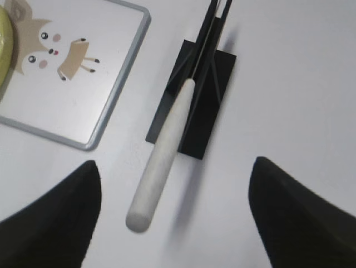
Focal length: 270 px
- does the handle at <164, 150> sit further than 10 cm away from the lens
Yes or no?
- yes
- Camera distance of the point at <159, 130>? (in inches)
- About 13.9 in from the camera.
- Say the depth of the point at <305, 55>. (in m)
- Around 0.381 m.
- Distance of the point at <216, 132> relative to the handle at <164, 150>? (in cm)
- It's about 16.6 cm.
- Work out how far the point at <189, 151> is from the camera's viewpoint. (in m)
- About 0.347 m.
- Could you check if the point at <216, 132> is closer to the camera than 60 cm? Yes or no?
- yes
